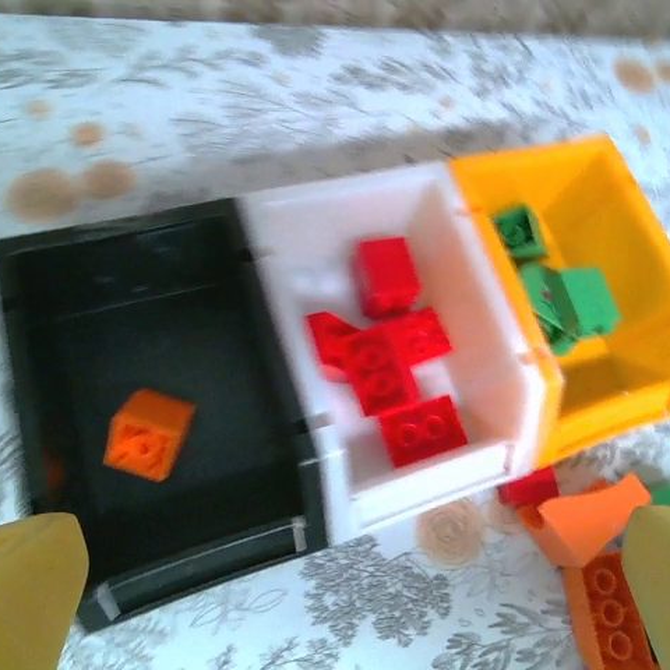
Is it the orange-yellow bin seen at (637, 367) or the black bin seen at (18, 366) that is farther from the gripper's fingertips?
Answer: the orange-yellow bin
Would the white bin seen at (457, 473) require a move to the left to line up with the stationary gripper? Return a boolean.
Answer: true
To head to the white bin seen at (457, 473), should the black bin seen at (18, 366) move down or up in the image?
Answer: down
